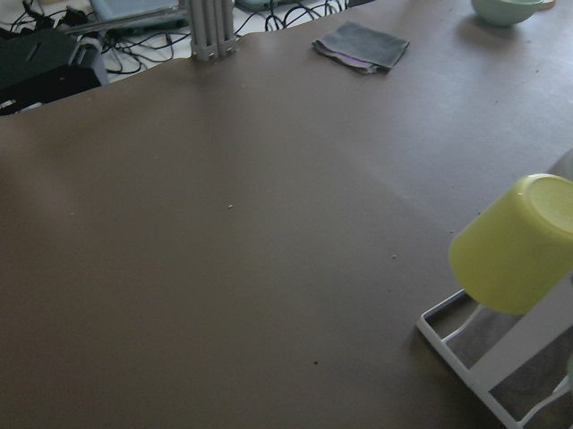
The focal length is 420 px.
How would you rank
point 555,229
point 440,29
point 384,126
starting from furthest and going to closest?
point 440,29
point 384,126
point 555,229

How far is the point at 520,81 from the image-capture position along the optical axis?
2.179 ft

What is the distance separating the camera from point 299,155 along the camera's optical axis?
0.514 metres

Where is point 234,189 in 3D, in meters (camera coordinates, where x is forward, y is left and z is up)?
(0.470, 0.060, 0.031)

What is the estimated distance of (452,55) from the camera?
706 mm

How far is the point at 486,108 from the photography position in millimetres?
607

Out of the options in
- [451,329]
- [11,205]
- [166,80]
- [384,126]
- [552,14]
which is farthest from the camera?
[552,14]

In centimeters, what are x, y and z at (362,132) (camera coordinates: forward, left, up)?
(55.2, -10.0, 11.2)

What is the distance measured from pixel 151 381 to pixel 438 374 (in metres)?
0.234

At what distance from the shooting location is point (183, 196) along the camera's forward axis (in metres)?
0.459

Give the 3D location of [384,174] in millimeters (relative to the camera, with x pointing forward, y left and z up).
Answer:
(502, -117, 51)

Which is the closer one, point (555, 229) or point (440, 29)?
point (555, 229)

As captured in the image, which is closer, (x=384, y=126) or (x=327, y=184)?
(x=327, y=184)

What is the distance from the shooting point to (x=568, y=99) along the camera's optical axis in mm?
638

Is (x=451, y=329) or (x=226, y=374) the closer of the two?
(x=226, y=374)

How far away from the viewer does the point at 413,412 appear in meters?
0.325

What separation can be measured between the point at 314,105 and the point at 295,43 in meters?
0.176

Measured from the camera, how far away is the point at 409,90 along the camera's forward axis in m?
0.626

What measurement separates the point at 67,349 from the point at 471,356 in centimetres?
33.2

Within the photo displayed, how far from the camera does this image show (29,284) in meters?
0.377

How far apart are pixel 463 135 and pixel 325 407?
40.8 centimetres

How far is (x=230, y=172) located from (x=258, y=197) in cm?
5.1

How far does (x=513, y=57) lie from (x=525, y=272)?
1.978 feet
